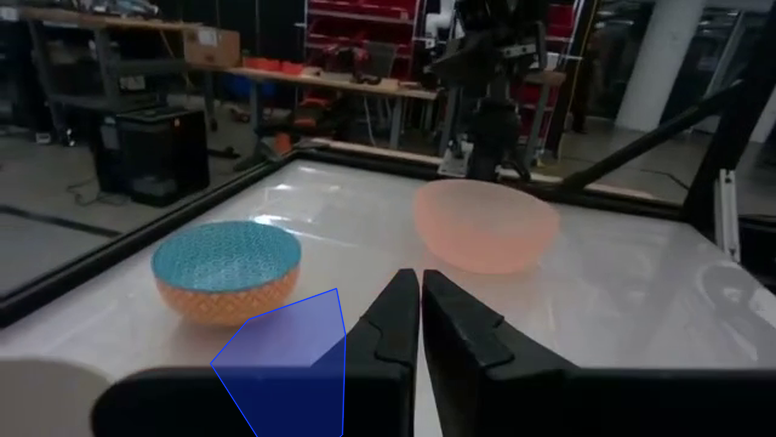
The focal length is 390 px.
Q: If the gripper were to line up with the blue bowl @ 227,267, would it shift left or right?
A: left
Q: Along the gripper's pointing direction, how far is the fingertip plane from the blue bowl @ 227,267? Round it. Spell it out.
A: ten inches
